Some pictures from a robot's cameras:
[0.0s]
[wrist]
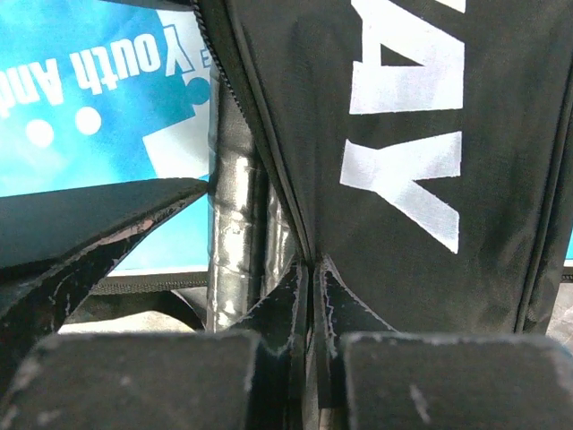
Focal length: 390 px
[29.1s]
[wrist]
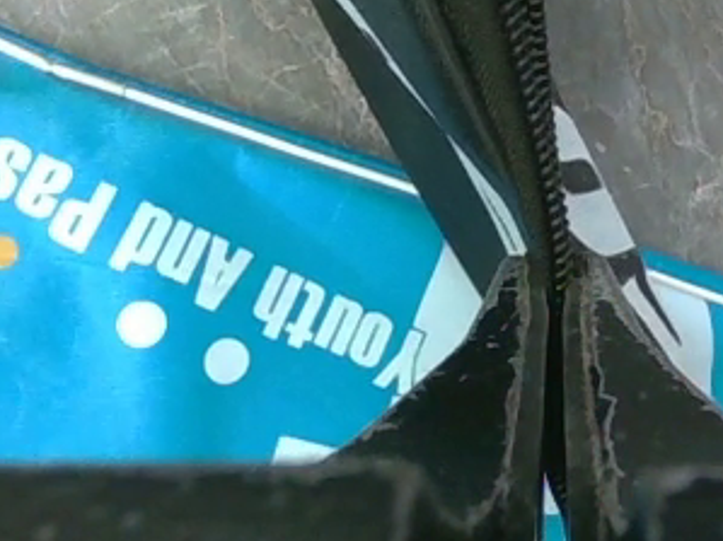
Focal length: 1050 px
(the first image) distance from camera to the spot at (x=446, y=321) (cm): 17.0
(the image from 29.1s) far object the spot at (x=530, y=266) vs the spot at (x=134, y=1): spot at (x=134, y=1)
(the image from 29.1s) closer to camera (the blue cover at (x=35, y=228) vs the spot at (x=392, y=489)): spot at (x=392, y=489)
